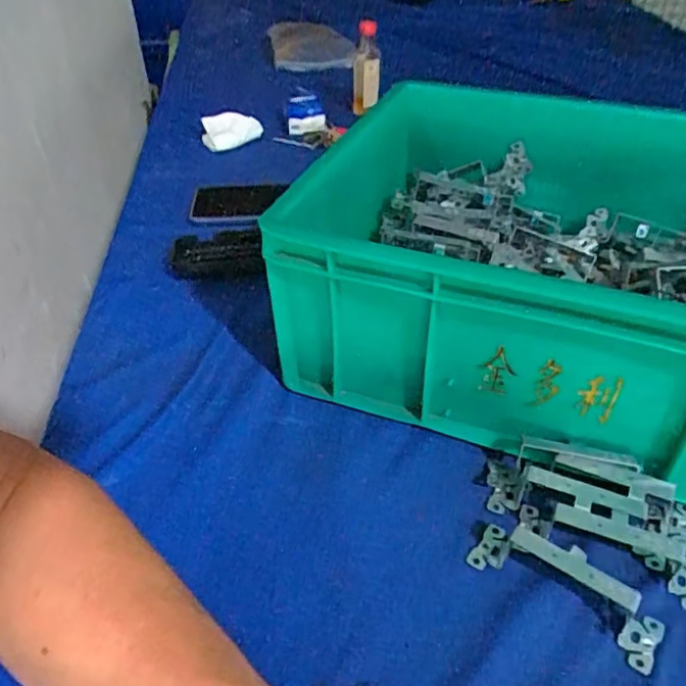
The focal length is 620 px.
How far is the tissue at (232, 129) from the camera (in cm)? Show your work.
Endpoints: (201, 138), (262, 124)
Actual span ≈ 8.2 cm
Apparent span = √((262 − 201)² + (138 − 124)²) = 63 px
Depth = focal length × actual span / apparent span = 620 × 8.2 / 63 = 80.7 cm
